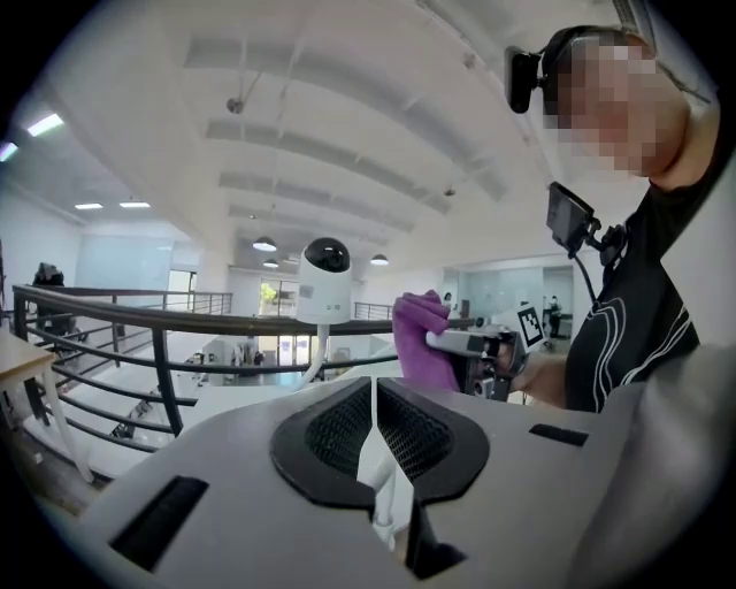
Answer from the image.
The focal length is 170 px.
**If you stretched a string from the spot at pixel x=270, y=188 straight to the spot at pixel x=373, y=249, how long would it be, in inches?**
171.2in

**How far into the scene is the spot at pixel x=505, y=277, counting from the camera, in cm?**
453.5cm

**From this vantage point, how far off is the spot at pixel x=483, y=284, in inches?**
202.2in

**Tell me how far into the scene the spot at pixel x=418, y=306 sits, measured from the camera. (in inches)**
9.0in

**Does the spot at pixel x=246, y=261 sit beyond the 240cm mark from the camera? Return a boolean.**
true

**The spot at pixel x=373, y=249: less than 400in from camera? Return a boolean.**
true

